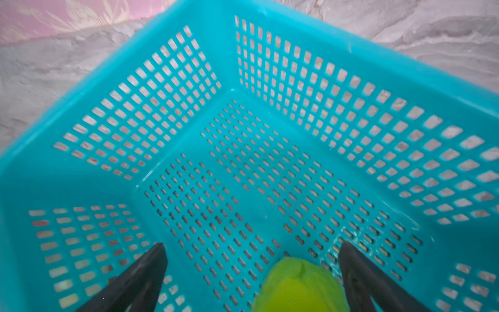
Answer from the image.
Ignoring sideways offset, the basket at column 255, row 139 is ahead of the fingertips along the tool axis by 14.8cm.
